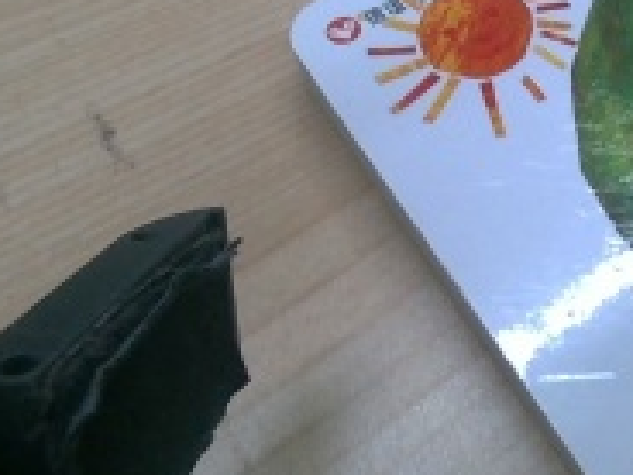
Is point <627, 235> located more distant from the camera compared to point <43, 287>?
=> No.
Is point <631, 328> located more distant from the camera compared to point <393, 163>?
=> No.
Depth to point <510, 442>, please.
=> 0.116m.
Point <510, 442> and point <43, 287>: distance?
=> 0.085m.
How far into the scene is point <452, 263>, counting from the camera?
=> 0.119m.
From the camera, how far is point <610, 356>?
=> 0.107m.
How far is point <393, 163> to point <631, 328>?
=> 0.048m.
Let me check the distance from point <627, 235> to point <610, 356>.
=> 0.021m.
